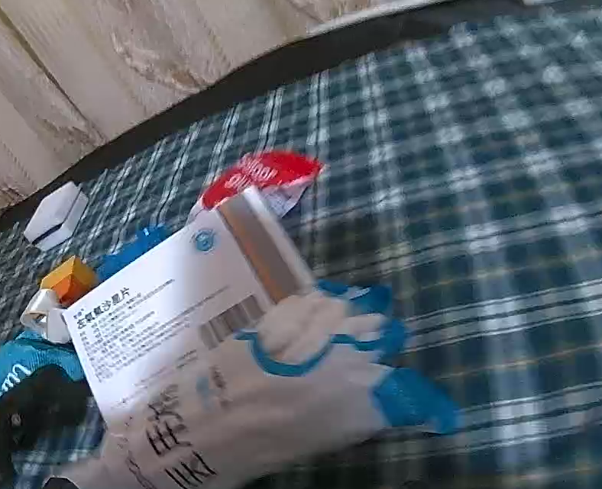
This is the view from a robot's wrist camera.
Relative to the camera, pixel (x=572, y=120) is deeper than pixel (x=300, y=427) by 87 mm.
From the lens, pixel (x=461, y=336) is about 155 mm away.
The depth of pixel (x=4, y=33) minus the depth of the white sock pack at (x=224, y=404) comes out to 232 mm.
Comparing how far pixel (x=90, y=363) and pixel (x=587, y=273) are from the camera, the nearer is pixel (x=587, y=273).
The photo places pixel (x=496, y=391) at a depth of 136 mm.
